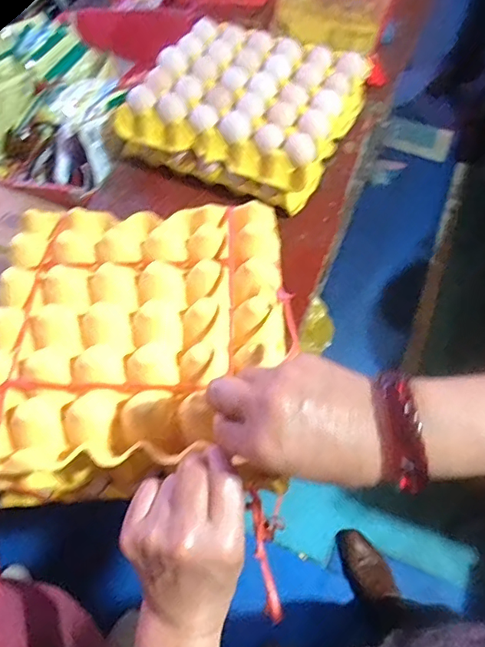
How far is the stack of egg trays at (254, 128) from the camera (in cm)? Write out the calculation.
Endpoints: (149, 70), (342, 138)
Actual size ≈ 31.7 cm
Size in pixels = √((342 - 149)² + (138 - 70)²) = 205 px
Focal length ≈ 510 px
Distance = focal length · actual size / size in pixels = 510 · 31.7 / 205 = 78.9 cm
